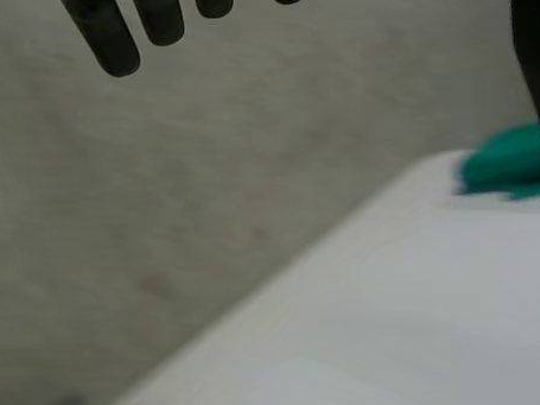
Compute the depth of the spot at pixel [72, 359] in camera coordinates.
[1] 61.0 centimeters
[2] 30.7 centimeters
1
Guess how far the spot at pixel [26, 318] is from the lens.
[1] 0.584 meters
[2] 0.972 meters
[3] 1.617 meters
1
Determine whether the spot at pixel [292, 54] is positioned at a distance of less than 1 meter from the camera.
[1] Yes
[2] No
1
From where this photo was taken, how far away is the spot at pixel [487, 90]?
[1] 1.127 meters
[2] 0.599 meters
1
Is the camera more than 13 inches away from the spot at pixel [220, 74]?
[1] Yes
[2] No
1
